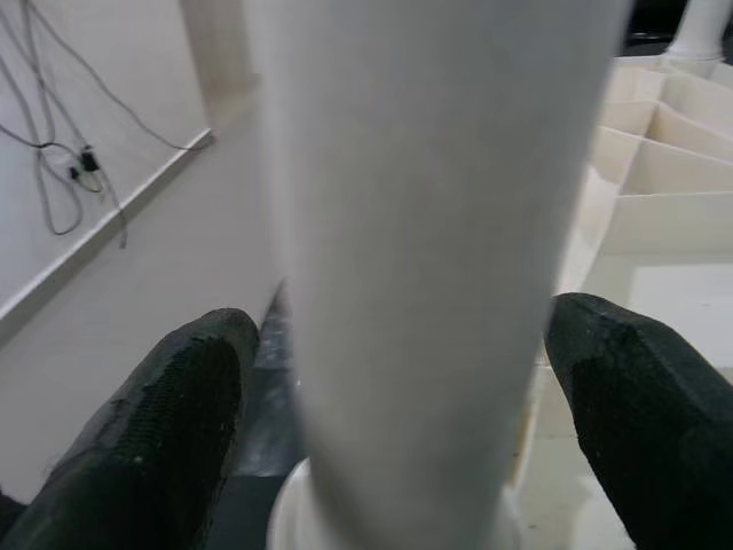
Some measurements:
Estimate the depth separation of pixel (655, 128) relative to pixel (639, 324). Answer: 0.286 meters
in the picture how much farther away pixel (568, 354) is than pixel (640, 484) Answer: 0.021 meters
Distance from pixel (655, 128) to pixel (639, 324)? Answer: 0.355 meters
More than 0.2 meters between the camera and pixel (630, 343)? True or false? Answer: false
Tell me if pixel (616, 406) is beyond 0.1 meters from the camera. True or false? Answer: false
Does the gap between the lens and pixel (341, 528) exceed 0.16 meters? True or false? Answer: false
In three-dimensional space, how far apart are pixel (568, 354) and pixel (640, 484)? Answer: 0.025 meters
